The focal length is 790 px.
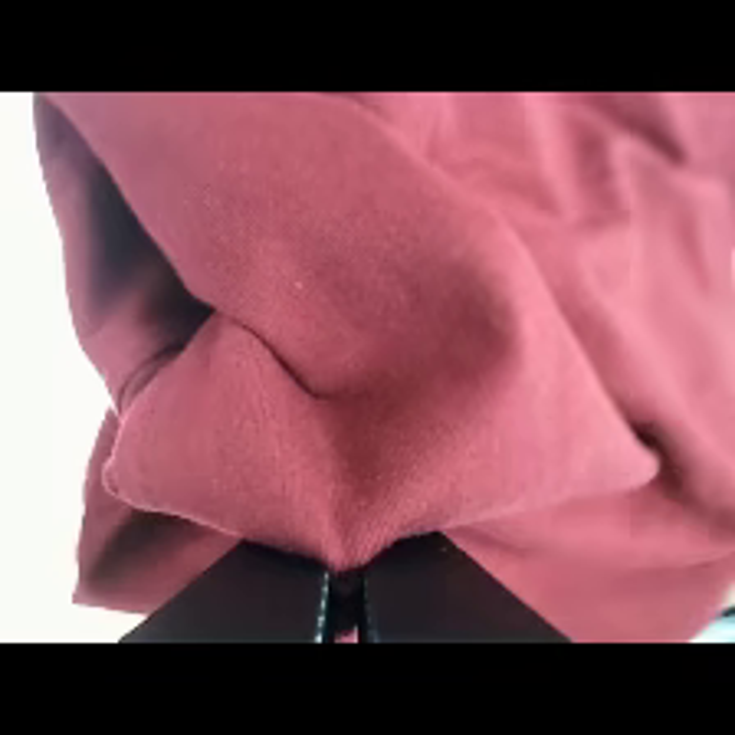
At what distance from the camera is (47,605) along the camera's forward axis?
0.248 m

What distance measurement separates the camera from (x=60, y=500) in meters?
0.244

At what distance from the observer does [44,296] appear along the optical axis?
0.753 ft

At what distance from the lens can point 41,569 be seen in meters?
0.245

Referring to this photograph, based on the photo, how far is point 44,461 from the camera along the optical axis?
0.239 m

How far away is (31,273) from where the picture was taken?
0.227 metres

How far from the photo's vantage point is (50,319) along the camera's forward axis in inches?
9.11

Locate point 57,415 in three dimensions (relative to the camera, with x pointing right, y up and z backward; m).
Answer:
(-0.086, -0.011, -0.237)

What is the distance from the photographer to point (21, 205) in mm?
222

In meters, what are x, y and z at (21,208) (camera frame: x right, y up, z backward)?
(-0.091, 0.049, -0.222)

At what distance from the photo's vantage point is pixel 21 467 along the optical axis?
0.778 feet
